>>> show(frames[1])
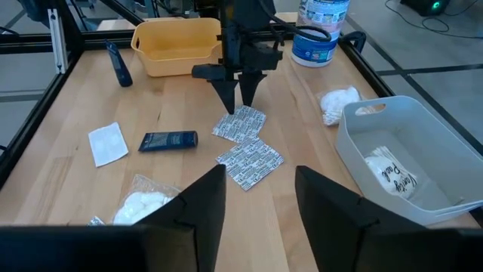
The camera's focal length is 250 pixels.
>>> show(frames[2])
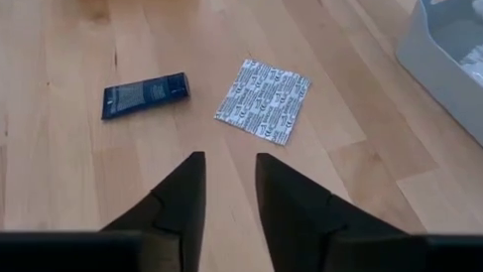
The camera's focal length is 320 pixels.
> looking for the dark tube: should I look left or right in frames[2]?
left
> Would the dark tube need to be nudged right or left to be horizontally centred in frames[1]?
right
